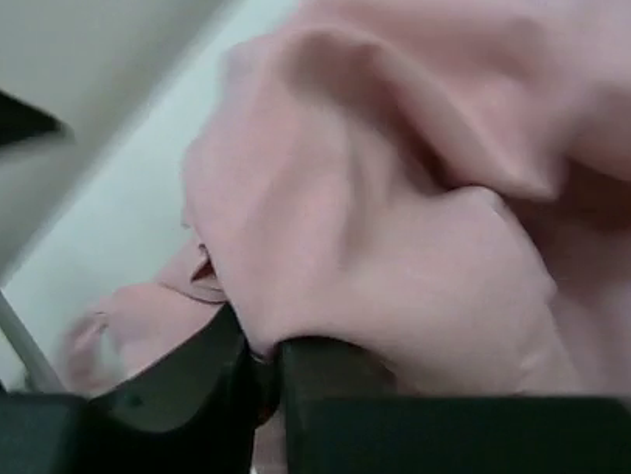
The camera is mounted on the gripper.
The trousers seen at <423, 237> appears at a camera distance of 137 mm.
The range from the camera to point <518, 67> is 156 mm.
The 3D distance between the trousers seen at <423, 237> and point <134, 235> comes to 654 mm.
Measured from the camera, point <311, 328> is 103 mm away.
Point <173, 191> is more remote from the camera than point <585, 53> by 590 mm.
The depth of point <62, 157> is 866 mm.
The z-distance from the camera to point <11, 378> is 729 mm.
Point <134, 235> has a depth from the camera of 742 mm.
